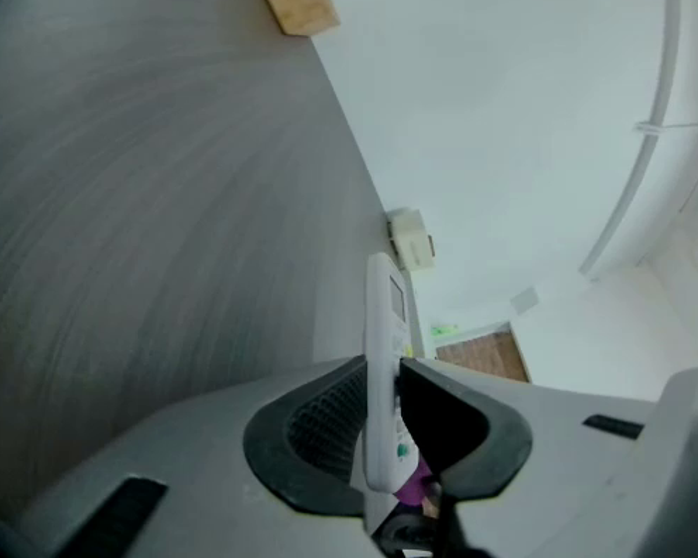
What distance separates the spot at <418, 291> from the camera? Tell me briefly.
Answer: Somewhere near 48.2 in.
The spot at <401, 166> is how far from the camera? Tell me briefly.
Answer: 24.3 in.
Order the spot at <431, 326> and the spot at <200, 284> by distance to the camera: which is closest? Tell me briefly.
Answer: The spot at <200, 284> is closer to the camera.
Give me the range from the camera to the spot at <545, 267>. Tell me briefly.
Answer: It's about 41.7 in away.
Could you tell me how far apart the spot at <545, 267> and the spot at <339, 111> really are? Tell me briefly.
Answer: That's roughly 59.5 in.
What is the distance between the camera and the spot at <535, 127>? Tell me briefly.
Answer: The depth is 16.9 in.
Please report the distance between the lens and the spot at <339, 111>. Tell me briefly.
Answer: I'd say 17.6 in.
